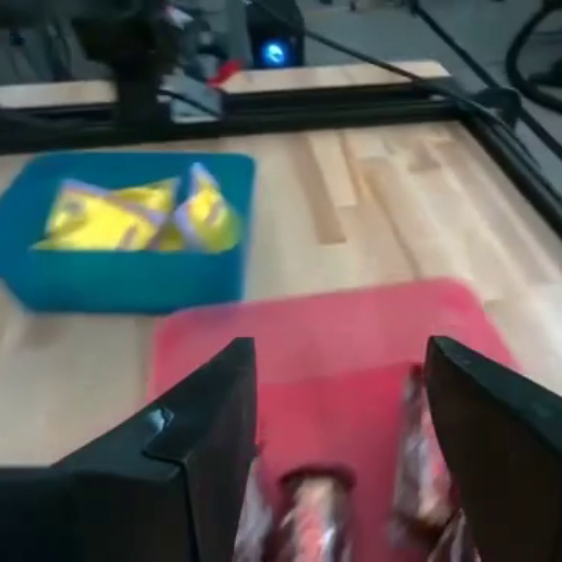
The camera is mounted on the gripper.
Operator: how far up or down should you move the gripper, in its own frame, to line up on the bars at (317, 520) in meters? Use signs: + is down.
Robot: +0.138
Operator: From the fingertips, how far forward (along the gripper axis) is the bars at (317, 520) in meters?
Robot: 0.091
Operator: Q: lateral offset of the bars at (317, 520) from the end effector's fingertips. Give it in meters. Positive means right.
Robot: -0.005
